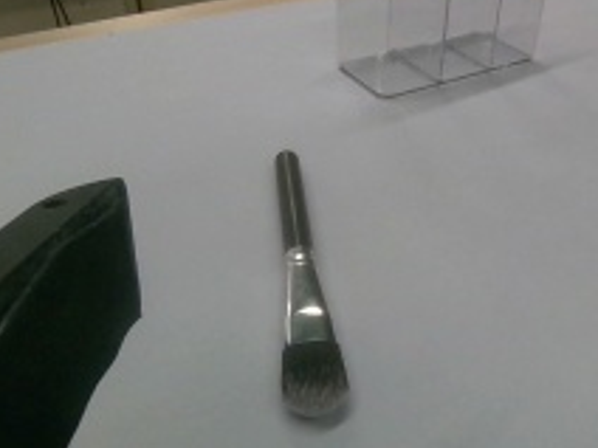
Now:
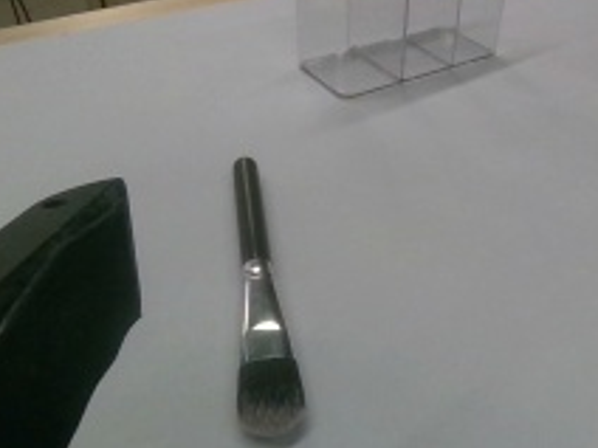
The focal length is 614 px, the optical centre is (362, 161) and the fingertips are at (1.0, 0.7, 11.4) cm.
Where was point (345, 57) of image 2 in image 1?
[384, 60]
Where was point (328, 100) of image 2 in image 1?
[367, 99]
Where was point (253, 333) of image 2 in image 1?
[297, 316]
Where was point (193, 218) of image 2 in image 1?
[233, 208]
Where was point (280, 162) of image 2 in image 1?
[320, 157]
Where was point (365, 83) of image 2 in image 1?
[404, 84]
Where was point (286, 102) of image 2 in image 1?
[325, 101]
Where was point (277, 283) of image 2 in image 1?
[320, 270]
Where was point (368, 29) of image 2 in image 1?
[407, 33]
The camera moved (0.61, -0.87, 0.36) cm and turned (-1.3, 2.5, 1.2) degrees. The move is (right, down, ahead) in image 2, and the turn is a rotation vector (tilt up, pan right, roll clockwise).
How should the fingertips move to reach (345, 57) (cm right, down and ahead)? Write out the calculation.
Match in image 1: (384, 60)
Lens distortion: small, but there's too little parallax to triangulate reliably
Depth by eye: about 34.9 cm
Right of the camera = (x - centre x) * depth / focal length = (345 - 362) * 34.9 / 614 = -1.0 cm
Down from the camera = (y - centre y) * depth / focal length = (57 - 161) * 34.9 / 614 = -5.9 cm
From the fingertips = (right, down, depth) - fingertips = (-1.0, -5.9, 34.9) - (1.0, 0.7, 11.4) = (-2.0, -6.6, 23.5) cm
Between the fingers? no
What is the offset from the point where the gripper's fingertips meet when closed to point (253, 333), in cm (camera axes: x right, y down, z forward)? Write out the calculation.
Match in image 1: (297, 316)
Lens distortion: small
Without the rotation = (297, 316) rotated by (1.3, -2.5, -1.2) degrees = (273, 304)
Disparity in y = 304 - 333 = -29 px
Pixels from centre = 304 - 161 = 143 px
Depth = (focal length * move down - pixels from centre * move ahead) / disparity = (614 * (-0.87) - 143 * 0.36) / (-29) = (-534.18 - 51.48) / (-29) = -585.66 / (-29) = 20.2 cm
Right of the camera = (x - centre x) * depth / focal length = (253 - 362) * 20.2 / 614 = -3.6 cm
Down from the camera = (y - centre y) * depth / focal length = (333 - 161) * 20.2 / 614 = 5.7 cm
From the fingertips = (right, down, depth) - fingertips = (-3.6, 5.7, 20.2) - (1.0, 0.7, 11.4) = (-4.6, 5.0, 8.8) cm
Between the fingers? no
